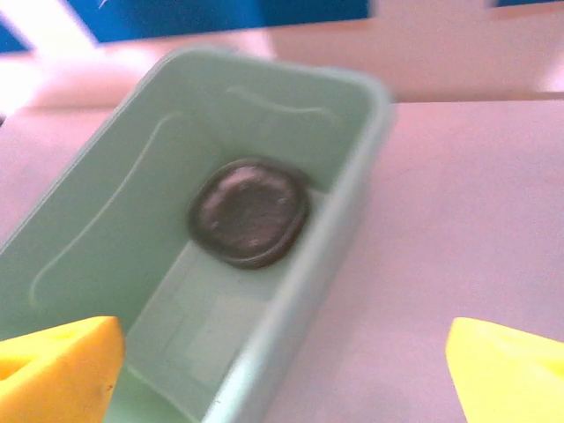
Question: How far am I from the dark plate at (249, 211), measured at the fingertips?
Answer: 0.339 m, roughly.

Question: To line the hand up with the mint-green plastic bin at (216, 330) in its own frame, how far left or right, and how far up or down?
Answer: Go 0.080 m to the left and 0.239 m down.

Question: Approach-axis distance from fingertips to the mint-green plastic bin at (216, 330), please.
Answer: Around 0.233 m to go.

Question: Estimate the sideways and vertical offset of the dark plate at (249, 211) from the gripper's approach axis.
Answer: In the gripper's own frame, pointing the fingers straight at the dark plate at (249, 211) calls for a shift of 0.042 m to the left and 0.121 m down.

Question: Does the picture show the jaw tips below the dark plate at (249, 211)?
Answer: Yes.

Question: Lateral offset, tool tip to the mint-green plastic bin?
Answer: It comes to 0.080 m to the left.

